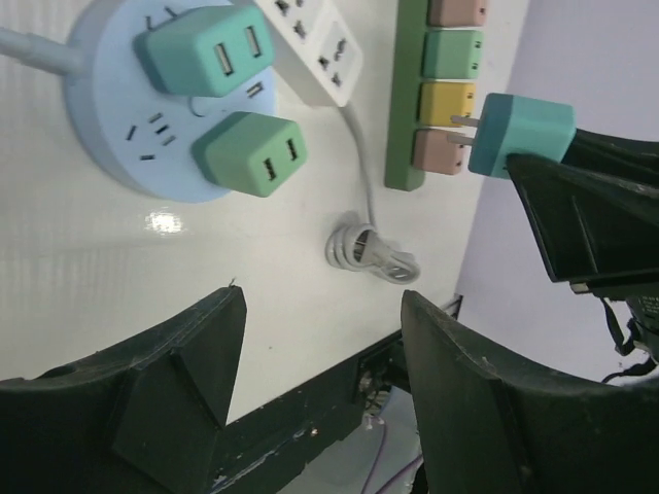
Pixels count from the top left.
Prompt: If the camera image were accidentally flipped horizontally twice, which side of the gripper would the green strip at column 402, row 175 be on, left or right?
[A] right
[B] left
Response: A

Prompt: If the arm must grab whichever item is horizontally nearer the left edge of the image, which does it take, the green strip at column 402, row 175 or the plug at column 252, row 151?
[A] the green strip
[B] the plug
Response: B

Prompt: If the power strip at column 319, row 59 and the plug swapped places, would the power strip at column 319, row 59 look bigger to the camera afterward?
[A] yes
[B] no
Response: A

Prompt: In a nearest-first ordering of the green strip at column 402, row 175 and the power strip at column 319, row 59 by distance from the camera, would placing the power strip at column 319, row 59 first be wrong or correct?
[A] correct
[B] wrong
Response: A

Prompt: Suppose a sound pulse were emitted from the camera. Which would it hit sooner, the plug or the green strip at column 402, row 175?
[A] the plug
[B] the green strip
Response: A

